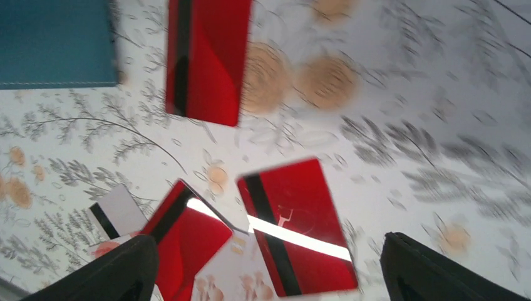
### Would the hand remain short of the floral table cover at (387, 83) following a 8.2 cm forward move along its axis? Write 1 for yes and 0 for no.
0

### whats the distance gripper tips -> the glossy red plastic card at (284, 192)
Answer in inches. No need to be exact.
About 3 in

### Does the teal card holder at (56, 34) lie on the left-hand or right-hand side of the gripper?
Left

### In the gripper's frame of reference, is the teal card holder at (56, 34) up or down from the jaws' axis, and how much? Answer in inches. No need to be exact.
Up 3 in

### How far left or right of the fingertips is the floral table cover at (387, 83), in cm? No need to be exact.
Right 6 cm

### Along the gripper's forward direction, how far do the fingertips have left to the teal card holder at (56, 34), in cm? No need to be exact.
About 9 cm

